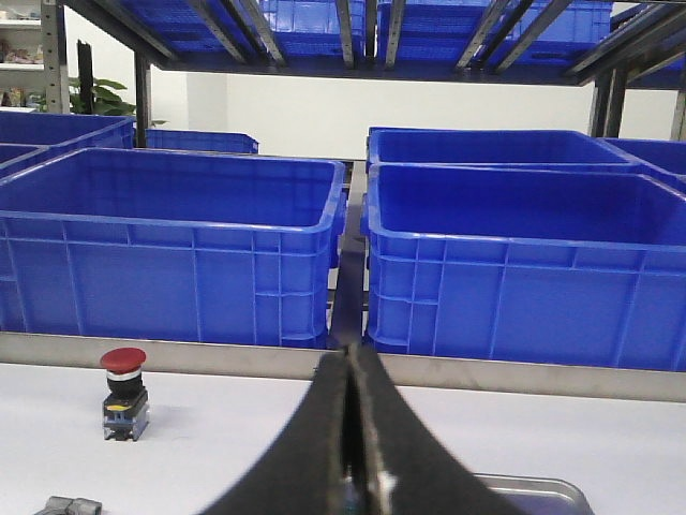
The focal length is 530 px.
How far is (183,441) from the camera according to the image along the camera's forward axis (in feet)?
1.572

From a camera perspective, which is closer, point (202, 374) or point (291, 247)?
point (291, 247)

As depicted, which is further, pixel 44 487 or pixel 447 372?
pixel 447 372

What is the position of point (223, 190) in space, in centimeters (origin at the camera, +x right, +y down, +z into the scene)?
(-18.7, -8.8, 84.9)

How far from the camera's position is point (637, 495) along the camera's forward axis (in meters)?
0.433

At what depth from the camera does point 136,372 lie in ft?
1.548

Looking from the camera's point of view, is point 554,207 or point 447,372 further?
point 554,207

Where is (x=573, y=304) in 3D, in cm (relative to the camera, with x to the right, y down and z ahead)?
(24.7, 6.2, 55.9)

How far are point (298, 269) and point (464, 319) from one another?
7.42 inches

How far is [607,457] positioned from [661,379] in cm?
14.9

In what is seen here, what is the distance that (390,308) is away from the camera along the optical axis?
22.74 inches

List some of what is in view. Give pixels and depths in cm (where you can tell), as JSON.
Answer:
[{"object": "button", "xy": [124, 392], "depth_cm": 47.0}, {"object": "block", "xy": [65, 504]}]

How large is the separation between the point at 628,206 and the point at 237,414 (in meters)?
0.654

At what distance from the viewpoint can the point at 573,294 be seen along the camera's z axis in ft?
1.820

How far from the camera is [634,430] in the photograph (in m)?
0.522

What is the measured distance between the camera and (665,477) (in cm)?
45.5

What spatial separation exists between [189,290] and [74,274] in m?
0.126

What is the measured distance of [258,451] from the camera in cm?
47.0
